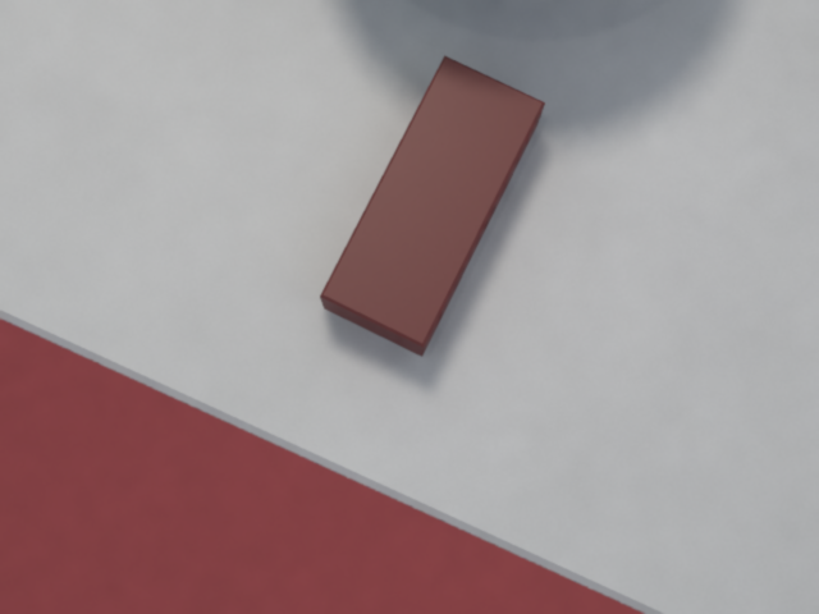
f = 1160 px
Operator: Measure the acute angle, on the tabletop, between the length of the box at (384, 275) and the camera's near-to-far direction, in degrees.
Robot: Around 24 degrees.
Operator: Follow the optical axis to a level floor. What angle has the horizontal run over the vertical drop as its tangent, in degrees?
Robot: Around 10 degrees.
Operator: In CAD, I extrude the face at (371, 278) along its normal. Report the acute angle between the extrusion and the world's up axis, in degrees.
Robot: Around 0 degrees.
